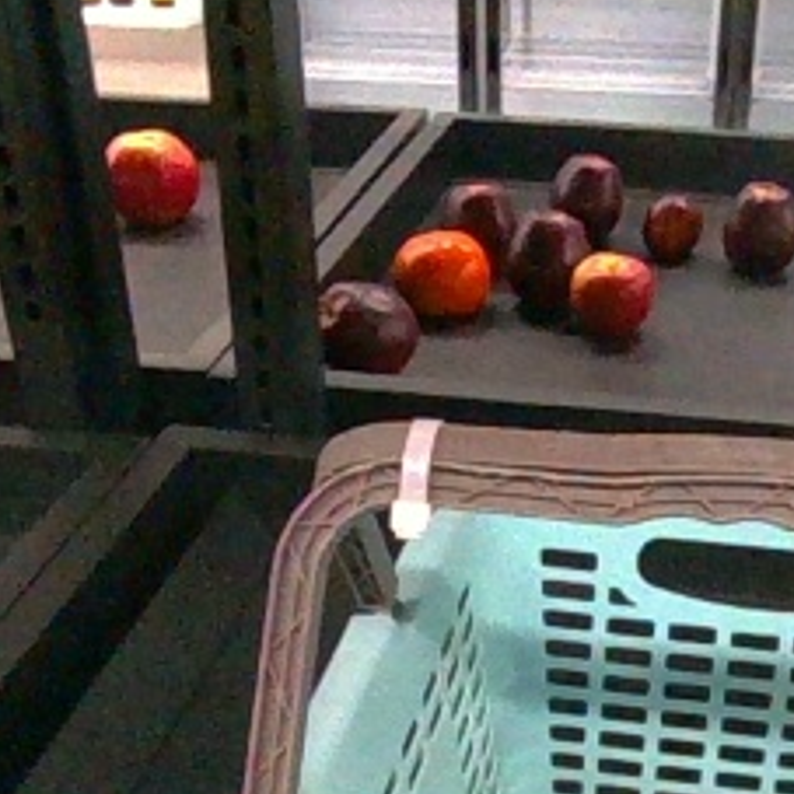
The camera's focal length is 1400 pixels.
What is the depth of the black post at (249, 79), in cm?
78.9
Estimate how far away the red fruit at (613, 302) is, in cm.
124.1
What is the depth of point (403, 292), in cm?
124.4
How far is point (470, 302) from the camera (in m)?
1.24
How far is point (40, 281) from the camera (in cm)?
86.3
